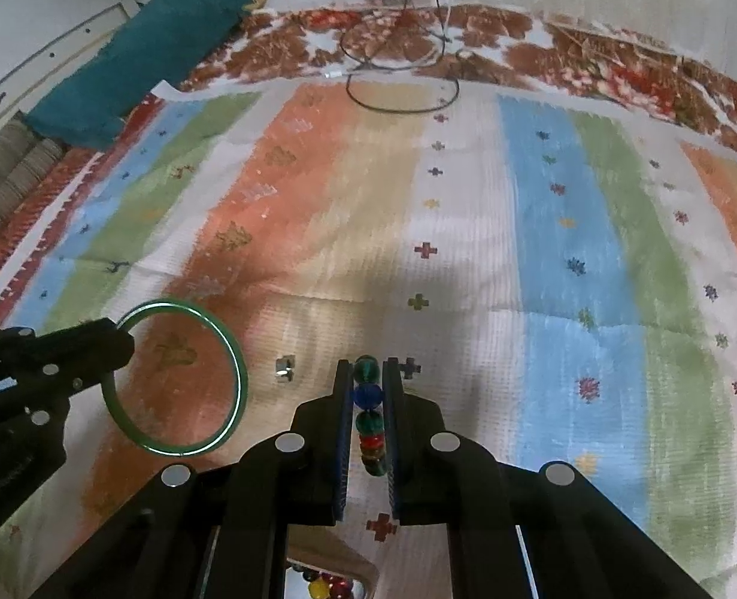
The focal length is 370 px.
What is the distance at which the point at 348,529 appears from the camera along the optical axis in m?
0.205

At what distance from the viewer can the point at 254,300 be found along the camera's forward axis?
1.005 feet

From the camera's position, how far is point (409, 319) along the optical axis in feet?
0.930

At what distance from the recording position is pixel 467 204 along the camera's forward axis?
1.149 ft

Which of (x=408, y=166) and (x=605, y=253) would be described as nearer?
(x=605, y=253)

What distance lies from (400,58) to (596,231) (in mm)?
475

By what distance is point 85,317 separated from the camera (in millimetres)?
308

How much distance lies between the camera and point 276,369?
0.270m

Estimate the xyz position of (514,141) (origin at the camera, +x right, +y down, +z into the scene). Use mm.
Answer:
(185, -199, 410)

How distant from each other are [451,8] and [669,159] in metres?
0.566

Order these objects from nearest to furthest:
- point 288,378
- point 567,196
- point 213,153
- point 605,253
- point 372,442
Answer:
point 372,442 < point 288,378 < point 605,253 < point 567,196 < point 213,153

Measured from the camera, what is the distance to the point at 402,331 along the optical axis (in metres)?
0.279

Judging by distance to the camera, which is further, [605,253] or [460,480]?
[605,253]

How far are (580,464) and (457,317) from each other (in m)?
0.147

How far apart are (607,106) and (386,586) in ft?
2.336

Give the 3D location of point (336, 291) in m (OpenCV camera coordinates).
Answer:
(-0.027, -0.007, 0.306)

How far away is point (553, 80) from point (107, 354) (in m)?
0.714

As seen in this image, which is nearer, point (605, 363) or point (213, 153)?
point (605, 363)

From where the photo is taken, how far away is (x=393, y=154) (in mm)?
406

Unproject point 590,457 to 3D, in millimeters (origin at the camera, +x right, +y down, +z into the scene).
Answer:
(156, 114, 209)

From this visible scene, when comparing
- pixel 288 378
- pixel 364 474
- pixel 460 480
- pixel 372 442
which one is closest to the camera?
pixel 460 480

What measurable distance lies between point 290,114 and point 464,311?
1.275 feet

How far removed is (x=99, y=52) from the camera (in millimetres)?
561
